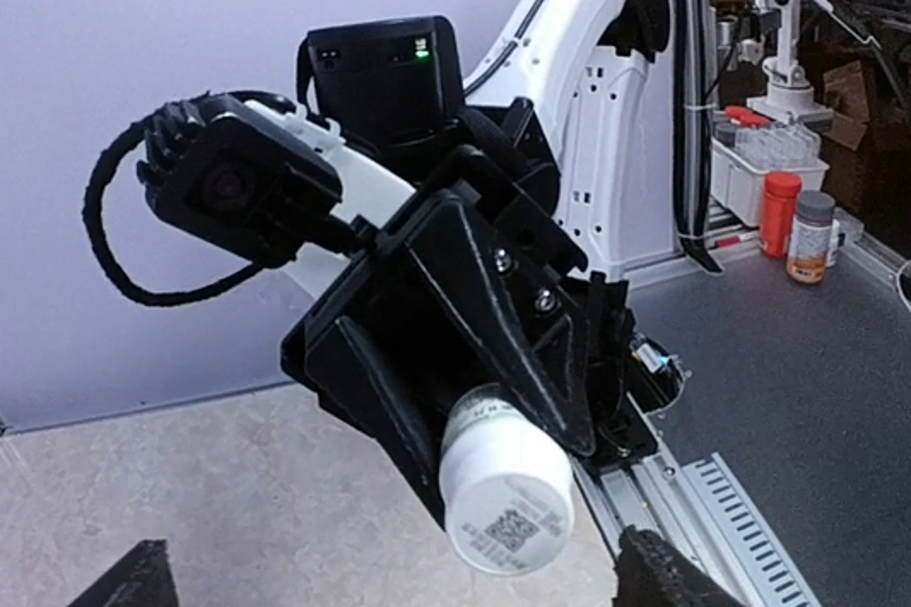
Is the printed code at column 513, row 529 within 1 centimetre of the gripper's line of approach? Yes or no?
no
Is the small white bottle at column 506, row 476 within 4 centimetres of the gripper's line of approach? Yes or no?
yes
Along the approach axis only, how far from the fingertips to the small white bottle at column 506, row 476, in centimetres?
1.6 centimetres
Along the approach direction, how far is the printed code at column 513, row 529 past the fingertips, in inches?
0.5 inches
